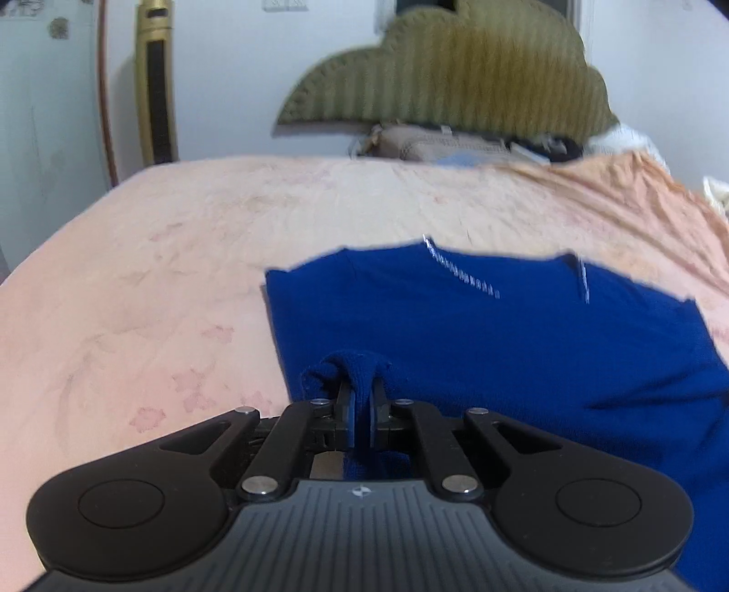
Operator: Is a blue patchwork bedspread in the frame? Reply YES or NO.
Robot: NO
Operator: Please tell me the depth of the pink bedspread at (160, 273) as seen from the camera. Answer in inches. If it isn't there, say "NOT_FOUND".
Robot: approx. 10.8 in
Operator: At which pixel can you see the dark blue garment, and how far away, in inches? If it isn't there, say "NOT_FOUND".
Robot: (492, 337), 9.0 in
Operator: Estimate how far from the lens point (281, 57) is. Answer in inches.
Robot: approx. 40.4 in
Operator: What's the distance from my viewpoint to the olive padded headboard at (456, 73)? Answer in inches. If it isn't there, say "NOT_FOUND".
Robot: approx. 45.6 in
